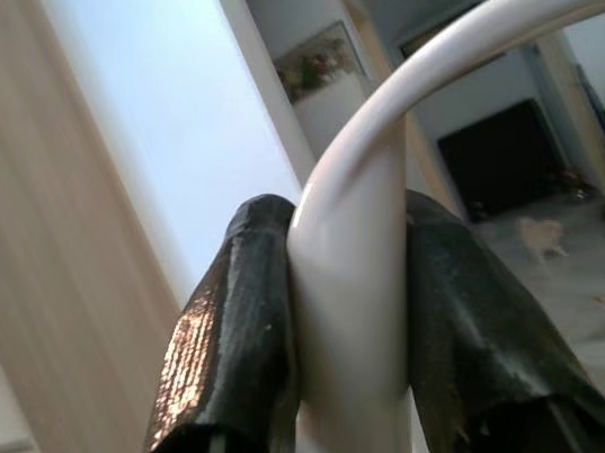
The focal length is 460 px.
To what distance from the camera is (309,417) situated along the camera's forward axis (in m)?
0.078

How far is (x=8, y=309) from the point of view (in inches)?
31.39

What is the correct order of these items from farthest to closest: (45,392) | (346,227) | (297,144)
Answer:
(297,144) > (45,392) > (346,227)

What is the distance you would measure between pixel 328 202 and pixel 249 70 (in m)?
0.926

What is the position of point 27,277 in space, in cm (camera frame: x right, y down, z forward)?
(-52.3, 9.7, 84.1)

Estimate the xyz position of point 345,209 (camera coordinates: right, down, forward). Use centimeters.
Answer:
(0.6, -0.3, 6.9)

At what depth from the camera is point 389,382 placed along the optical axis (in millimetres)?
74

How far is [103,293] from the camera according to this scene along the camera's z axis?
0.956m

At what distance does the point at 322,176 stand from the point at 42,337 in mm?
916

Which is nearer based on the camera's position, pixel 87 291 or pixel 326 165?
pixel 326 165

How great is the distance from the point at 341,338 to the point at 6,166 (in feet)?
3.322

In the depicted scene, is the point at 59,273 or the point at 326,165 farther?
the point at 59,273

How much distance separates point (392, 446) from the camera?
7.8cm

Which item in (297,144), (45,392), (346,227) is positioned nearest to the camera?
(346,227)

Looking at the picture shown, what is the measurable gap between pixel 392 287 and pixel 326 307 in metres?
0.011

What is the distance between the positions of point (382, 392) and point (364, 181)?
0.034 metres

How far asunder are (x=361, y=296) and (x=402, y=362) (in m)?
0.013

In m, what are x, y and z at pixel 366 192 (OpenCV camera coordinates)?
(0.010, -0.005, 0.068)

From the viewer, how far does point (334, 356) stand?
0.074m

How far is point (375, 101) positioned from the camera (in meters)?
0.065

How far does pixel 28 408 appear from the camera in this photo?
2.517ft

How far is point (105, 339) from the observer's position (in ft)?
3.006

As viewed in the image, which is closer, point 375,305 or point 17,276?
point 375,305
